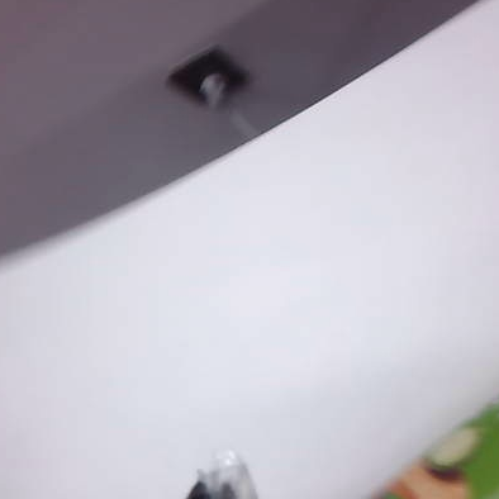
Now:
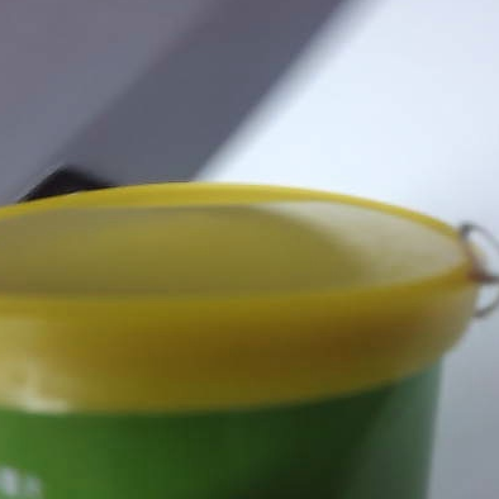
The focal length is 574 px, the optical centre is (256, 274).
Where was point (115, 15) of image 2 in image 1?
out of view
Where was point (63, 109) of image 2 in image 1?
[226, 4]
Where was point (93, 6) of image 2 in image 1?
out of view
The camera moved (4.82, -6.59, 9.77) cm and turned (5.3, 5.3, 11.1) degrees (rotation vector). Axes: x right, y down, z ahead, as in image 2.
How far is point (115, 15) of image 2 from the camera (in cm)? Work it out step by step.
In image 1: out of view, so can't triangulate
Depth by eye ≈ 53.7 cm
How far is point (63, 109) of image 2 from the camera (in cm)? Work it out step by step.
In image 1: (226, 4)
Lens distortion: small
Corrected for the turn = (226, 4) rotated by (-5.3, -5.3, -11.1) degrees = (129, 78)
Parallax in x = 129 - 63 = 66 px
Pixels from centre = 129 - 256 = -127 px
Depth = (focal length · move right - pixels from centre · move ahead) / parallax = (574 · 4.82 - (-127) · 9.77) / 66 = (2766.68 - (-1240.79)) / 66 = 4007.47 / 66 = 60.7 cm
